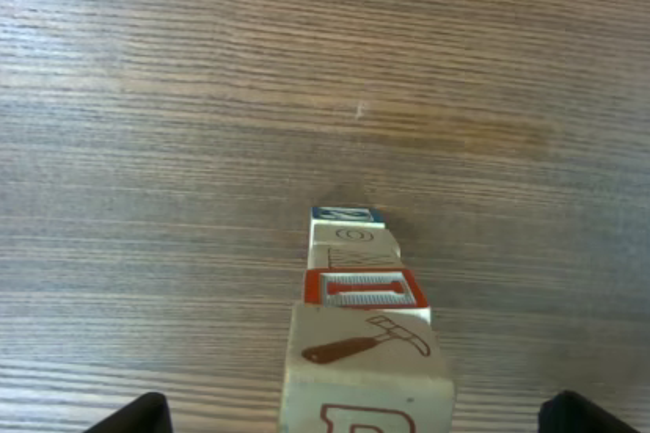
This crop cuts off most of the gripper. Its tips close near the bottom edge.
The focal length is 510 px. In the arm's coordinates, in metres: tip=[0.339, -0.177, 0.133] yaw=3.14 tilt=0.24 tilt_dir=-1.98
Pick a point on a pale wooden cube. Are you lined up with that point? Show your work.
Pale wooden cube: at (369, 386)
Spot straight below the gripper: (360, 419)
Gap right in the picture ~ 0.002 m
Gap up in the picture ~ 0.010 m
Picture right, in the arm's axes = (cos(yaw), sin(yaw)) = (cos(3.14), sin(3.14)) = (-1.000, 0.002)
Picture up, in the arm's axes = (-sin(yaw), cos(yaw)) = (-0.002, -1.000)
Move = gap right * picture right + gap up * picture up = 0.002 * (-1.000, 0.002) + 0.010 * (-0.002, -1.000) = (-0.002, -0.010) m
Target = tip + move = (0.339, -0.177) + (-0.002, -0.010) = (0.337, -0.187) m
Length of the move = sqrt((-0.002)**2 + (-0.010)**2) = 0.010 m
Lined up (within 0.02 m)? 0.010 < 0.02, so yes
